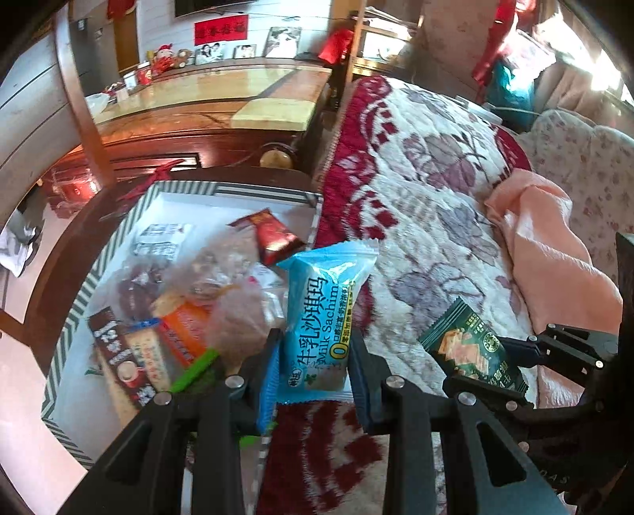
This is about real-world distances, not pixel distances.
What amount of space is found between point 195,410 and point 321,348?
5.8 cm

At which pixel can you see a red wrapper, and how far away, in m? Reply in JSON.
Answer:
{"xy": [273, 238], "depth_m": 0.223}

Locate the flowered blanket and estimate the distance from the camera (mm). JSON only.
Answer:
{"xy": [431, 198], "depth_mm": 347}

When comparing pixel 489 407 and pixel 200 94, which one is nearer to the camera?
pixel 489 407

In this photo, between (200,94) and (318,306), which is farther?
(200,94)

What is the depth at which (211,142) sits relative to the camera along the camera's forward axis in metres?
0.50

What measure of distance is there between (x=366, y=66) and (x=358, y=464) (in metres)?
1.54

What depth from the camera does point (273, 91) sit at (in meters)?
0.55

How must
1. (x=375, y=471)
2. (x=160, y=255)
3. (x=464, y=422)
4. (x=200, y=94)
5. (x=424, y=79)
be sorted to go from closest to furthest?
1. (x=464, y=422)
2. (x=375, y=471)
3. (x=160, y=255)
4. (x=200, y=94)
5. (x=424, y=79)

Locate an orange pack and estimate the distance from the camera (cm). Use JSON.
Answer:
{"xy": [183, 333], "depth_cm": 17.1}

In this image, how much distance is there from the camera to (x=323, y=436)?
0.564 feet

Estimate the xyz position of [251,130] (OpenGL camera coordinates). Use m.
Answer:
(-0.137, 0.314, -0.457)

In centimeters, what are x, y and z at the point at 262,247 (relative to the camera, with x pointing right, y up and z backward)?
(-4.6, 2.3, -21.6)

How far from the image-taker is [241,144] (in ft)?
1.65

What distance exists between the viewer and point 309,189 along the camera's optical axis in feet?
1.04

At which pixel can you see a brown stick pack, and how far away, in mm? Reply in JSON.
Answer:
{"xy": [119, 361], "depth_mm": 125}

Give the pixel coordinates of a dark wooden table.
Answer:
[60,253]

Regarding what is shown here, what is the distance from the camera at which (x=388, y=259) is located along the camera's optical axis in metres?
0.27

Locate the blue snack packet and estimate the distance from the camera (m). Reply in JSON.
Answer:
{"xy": [317, 321], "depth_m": 0.101}

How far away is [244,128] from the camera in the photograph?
451mm

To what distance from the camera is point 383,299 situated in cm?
23.8

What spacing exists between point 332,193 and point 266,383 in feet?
1.03

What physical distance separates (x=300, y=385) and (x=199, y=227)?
225mm
